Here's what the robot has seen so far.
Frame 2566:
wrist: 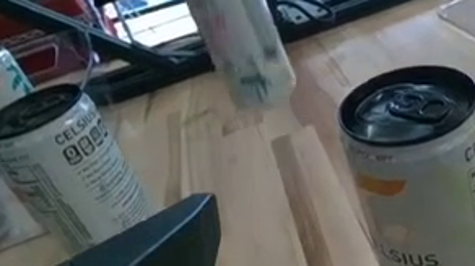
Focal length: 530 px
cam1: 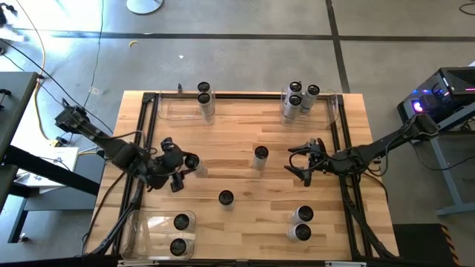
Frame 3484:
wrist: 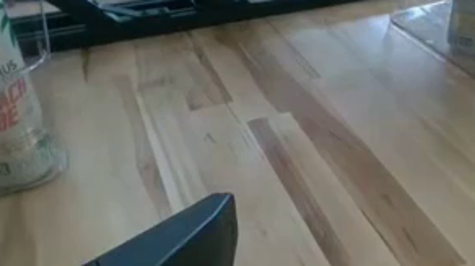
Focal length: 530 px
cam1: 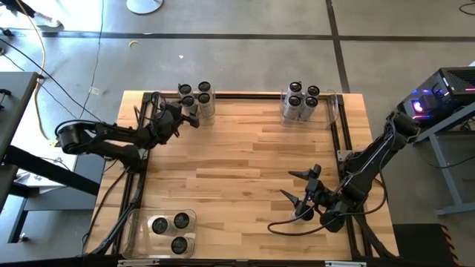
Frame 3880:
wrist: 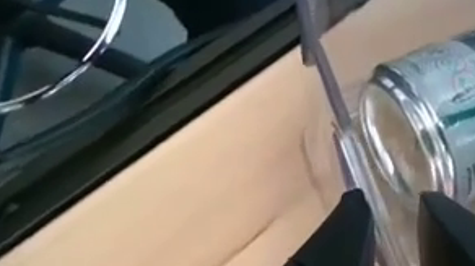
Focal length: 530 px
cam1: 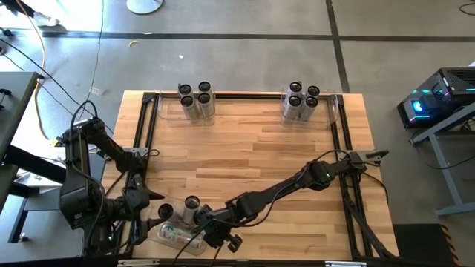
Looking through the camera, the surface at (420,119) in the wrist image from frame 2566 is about 182 millimetres away.
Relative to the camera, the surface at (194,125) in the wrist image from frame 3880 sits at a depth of 199 millimetres.
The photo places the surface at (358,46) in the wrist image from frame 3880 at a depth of 210 millimetres.
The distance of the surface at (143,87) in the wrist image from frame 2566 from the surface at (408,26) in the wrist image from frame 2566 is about 347 millimetres.
